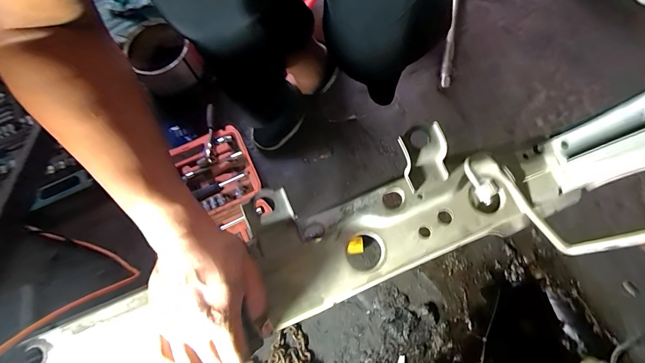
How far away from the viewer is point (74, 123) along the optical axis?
0.308 meters

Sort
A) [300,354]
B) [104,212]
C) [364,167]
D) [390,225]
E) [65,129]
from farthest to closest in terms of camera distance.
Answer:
[104,212] → [364,167] → [300,354] → [390,225] → [65,129]

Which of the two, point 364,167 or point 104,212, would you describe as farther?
point 104,212

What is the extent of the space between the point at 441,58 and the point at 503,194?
0.532 meters

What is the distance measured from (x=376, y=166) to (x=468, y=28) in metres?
0.439

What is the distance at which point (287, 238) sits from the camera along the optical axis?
0.373 m

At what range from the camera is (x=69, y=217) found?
0.723m

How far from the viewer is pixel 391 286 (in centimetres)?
66.7

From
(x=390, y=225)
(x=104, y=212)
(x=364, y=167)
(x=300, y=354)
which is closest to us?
(x=390, y=225)

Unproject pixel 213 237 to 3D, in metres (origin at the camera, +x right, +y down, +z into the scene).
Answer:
(-0.110, 0.056, 0.335)

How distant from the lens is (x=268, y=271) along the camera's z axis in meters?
0.351

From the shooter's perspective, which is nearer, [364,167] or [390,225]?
[390,225]

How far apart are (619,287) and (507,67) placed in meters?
0.531

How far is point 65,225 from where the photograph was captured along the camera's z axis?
2.260ft

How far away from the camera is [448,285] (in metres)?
0.670

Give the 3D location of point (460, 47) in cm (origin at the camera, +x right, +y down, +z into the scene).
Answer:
(34.9, -33.9, 83.9)

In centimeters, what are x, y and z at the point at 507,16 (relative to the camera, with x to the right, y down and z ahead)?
(48.8, -43.4, 87.6)

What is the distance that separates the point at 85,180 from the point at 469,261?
2.785 ft

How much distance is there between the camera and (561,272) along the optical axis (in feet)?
2.219

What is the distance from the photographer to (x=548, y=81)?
81.3cm

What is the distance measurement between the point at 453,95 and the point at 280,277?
668 mm

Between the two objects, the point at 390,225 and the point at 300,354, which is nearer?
the point at 390,225

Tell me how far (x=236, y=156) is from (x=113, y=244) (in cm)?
37.0
